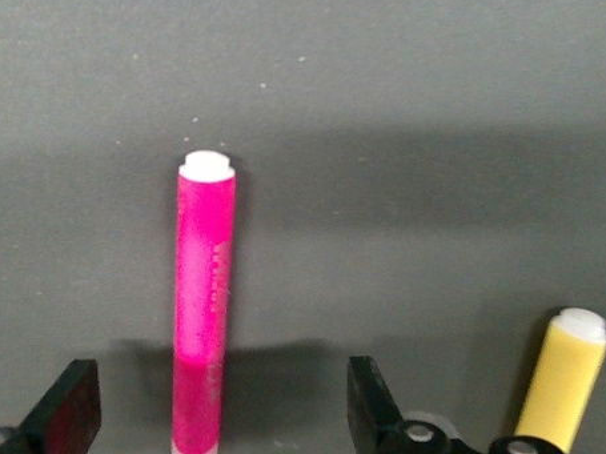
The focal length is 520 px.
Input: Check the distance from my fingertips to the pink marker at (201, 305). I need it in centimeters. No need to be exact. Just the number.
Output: 3
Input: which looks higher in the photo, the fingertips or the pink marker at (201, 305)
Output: the pink marker at (201, 305)
